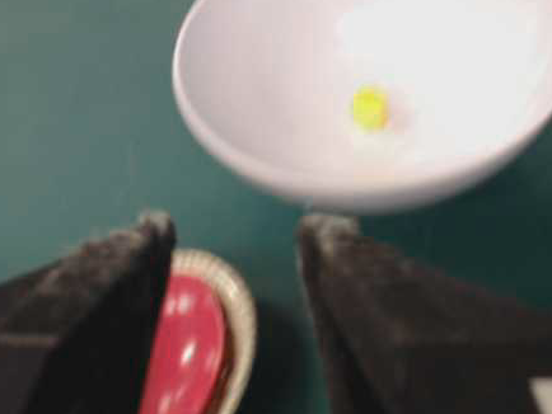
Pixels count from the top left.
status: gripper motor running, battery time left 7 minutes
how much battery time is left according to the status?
there are 7 minutes of battery time left.
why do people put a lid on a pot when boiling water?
it traps the heat so the water boils faster.
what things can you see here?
white bowl, small yellow object, red object with a tan rim, dark gripper fingers, green surface
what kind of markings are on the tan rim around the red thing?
it has small dark speckles on it.
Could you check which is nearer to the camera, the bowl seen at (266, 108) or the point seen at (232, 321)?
the point seen at (232, 321)
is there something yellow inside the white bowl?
yes, there's a small yellow thing in it.
